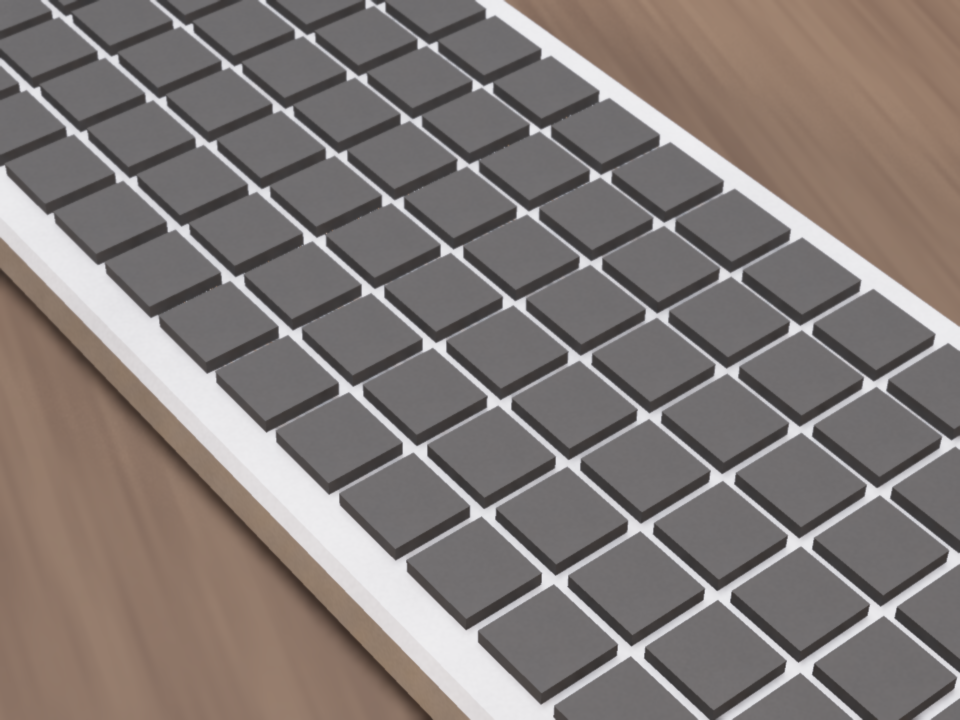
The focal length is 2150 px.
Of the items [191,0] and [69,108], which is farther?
[191,0]

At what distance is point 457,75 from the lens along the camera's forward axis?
45.4 centimetres

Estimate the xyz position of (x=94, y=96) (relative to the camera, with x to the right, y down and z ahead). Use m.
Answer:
(-0.080, -0.055, 0.447)

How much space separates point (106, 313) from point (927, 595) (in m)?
0.159

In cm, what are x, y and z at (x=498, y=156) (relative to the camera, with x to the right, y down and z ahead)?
(0.4, -4.1, 43.5)

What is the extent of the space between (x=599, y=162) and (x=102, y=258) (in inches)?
3.97

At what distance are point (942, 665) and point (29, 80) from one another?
229 millimetres

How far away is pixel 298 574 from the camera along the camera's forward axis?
0.371m

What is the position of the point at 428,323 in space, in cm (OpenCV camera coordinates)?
(-1.0, -0.7, 39.8)

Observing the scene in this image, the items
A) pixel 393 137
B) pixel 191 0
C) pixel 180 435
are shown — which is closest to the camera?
pixel 180 435

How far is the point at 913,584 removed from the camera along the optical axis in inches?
14.08

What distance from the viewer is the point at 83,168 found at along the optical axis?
0.430 meters

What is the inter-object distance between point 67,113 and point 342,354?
0.309 ft

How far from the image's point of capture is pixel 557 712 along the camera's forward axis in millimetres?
335

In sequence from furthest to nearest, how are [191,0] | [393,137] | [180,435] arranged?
[191,0]
[393,137]
[180,435]

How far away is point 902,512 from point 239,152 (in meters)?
0.153

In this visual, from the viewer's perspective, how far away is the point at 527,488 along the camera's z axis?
1.221ft

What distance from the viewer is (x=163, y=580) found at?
37.4 cm

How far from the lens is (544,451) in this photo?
37.5 cm

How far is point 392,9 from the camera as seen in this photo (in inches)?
18.63

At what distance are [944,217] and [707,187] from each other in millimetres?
56
